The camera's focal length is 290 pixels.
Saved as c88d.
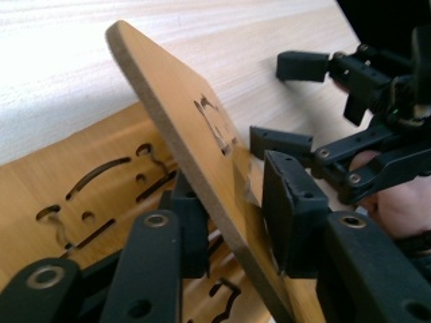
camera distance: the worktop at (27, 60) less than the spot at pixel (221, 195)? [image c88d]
no
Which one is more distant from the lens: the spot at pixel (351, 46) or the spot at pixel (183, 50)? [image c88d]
the spot at pixel (351, 46)
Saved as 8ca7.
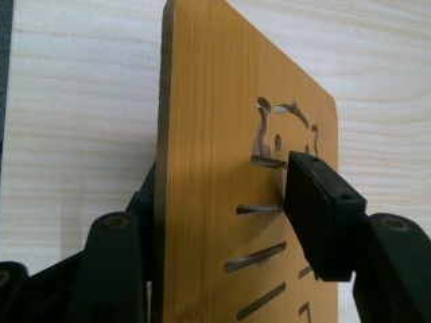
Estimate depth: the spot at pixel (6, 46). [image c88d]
about 13.6 cm
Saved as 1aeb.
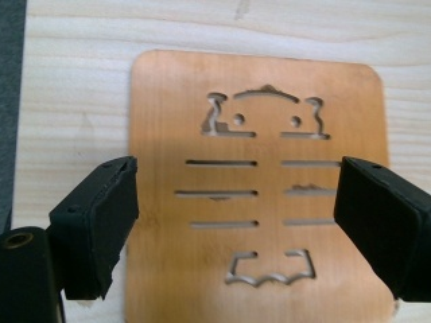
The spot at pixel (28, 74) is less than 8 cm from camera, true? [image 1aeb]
no
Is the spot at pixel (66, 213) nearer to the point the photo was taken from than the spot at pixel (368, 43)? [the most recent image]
yes
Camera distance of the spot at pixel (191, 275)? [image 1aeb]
about 14.3 cm
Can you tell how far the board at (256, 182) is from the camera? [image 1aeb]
about 15.4 cm
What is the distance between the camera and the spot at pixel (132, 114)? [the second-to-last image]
about 15.0 cm
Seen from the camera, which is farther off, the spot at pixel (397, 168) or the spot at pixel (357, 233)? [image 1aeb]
the spot at pixel (397, 168)
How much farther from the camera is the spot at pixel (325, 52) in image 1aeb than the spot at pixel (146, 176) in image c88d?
2.2 cm
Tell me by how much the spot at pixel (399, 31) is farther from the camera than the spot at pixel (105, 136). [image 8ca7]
about 5.6 cm
